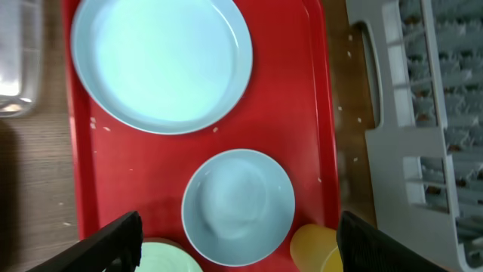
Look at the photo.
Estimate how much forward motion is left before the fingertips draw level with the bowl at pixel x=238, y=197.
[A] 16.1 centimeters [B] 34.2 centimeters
A
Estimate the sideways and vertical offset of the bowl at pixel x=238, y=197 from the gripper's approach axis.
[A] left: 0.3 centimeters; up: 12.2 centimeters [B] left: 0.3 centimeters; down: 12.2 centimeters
B
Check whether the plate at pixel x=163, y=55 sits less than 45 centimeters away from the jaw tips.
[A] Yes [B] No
A
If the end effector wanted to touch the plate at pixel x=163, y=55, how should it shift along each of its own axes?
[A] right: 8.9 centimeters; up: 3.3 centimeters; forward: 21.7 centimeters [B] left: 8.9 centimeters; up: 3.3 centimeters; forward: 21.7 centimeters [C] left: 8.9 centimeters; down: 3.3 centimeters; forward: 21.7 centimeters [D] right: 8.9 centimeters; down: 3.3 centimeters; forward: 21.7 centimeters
B
